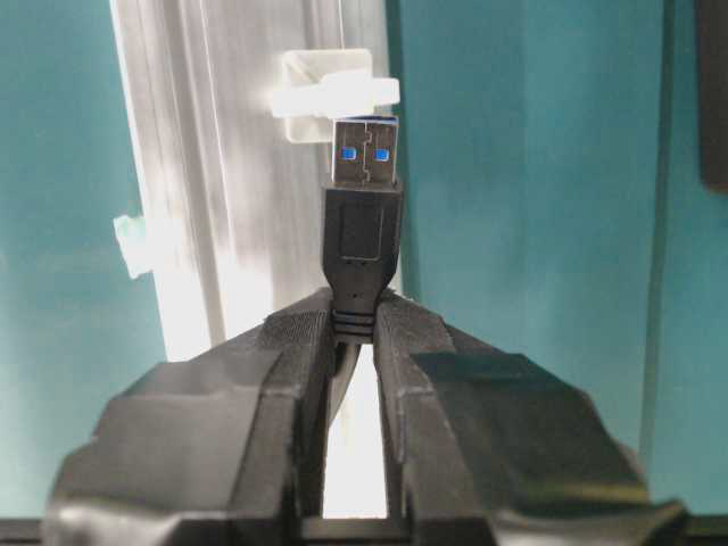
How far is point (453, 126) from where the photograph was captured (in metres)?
0.20

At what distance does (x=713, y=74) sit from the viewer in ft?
0.67

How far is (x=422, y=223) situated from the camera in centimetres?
20.8

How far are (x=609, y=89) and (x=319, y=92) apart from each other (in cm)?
9.2

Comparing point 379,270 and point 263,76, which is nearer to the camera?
point 379,270

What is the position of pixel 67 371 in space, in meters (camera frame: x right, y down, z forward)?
(-0.081, 0.024, 0.204)

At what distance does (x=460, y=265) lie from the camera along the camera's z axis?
21.4 centimetres

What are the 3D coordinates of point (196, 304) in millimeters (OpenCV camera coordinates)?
(-41, 5, 186)

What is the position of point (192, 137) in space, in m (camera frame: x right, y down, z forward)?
(-0.039, -0.034, 0.173)

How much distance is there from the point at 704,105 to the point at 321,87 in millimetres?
119

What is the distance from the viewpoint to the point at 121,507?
6.2cm

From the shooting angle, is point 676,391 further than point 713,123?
Yes

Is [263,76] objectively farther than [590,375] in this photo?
No

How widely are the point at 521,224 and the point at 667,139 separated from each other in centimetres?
4.9

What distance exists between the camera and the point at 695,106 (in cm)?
21.2

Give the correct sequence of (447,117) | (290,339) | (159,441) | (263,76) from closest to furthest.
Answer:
(159,441) < (290,339) < (263,76) < (447,117)

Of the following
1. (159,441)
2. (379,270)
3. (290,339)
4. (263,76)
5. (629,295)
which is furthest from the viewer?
(629,295)

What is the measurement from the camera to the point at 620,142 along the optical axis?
211 mm

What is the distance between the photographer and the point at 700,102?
0.694ft

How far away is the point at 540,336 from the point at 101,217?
0.13m

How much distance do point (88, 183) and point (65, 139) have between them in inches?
0.48

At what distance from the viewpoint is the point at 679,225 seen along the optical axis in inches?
8.77

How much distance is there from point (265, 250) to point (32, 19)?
78mm
